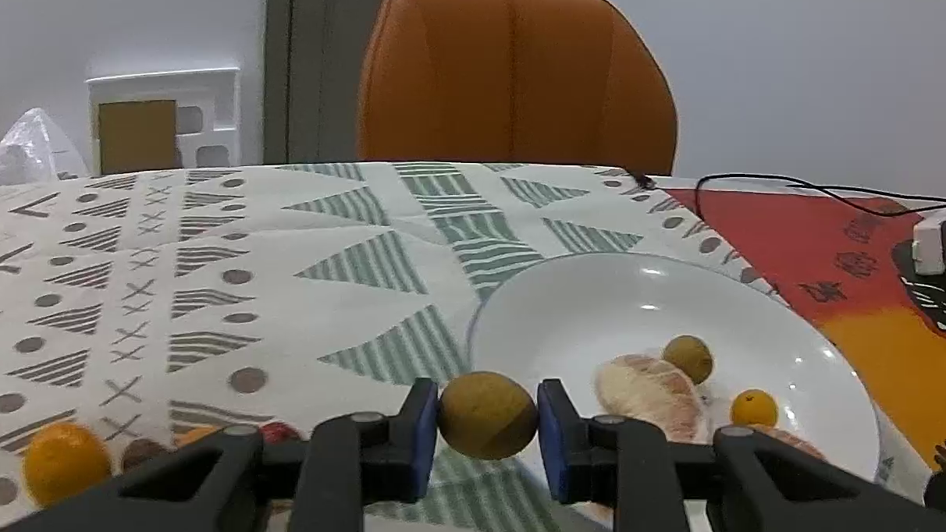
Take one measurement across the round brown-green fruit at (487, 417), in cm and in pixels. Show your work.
Actual span ≈ 2.1 cm
Edge pixels: (482, 459), (493, 372)
Apparent span = √((493 − 482)² + (459 − 372)²) = 88 px
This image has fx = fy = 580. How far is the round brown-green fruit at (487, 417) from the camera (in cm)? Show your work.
Depth = focal length × actual span / apparent span = 580 × 2.1 / 88 = 13.8 cm
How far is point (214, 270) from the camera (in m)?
0.331
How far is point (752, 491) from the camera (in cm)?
7.4
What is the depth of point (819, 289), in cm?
44.1
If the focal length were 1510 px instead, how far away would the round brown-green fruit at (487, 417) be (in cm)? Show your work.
Depth = focal length × actual span / apparent span = 1510 × 2.1 / 88 = 36.0 cm
